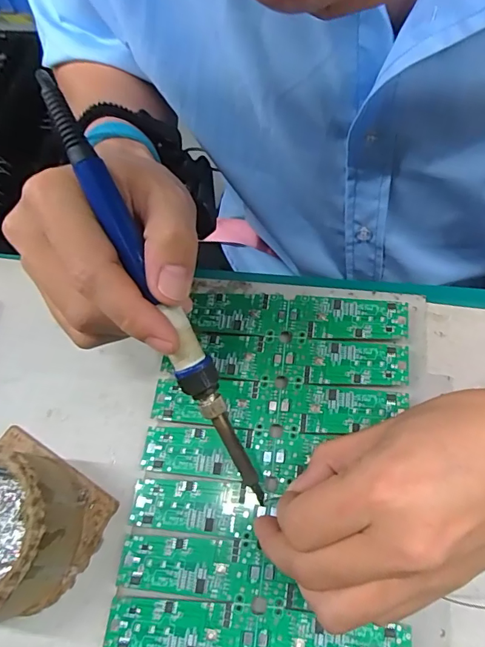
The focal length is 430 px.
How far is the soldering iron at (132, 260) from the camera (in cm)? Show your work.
Opposite edges: (42, 68), (260, 503)
Physical size across the view ≈ 22.8 cm
Apparent size = √((260 − 42)² + (503 − 68)²) = 487 px
Distance from the camera = focal length × physical size ÷ apparent size = 430 × 22.8 ÷ 487 = 20.1 cm
